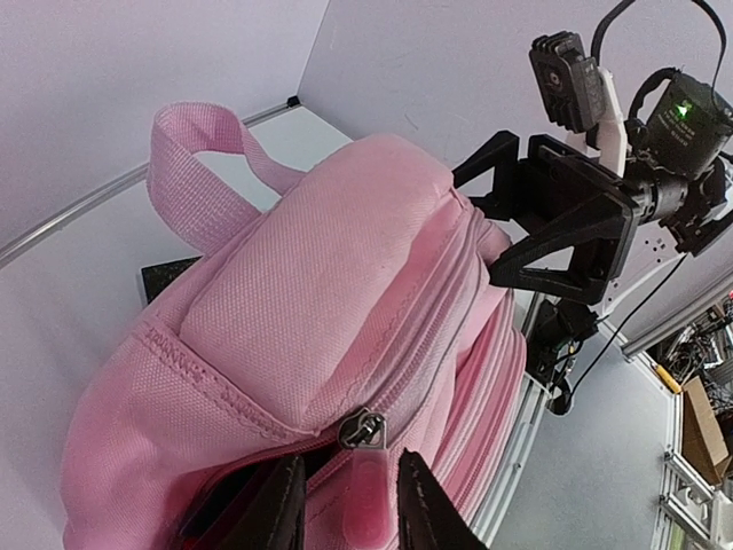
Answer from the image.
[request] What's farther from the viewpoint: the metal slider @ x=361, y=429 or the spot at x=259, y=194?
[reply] the spot at x=259, y=194
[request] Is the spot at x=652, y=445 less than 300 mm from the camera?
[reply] no
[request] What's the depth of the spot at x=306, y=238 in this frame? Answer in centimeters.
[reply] 11.9 cm
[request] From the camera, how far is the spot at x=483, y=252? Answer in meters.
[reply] 0.186 m
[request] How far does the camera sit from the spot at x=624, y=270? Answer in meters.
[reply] 0.517 m
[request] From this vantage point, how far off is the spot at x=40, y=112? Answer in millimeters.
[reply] 380 mm
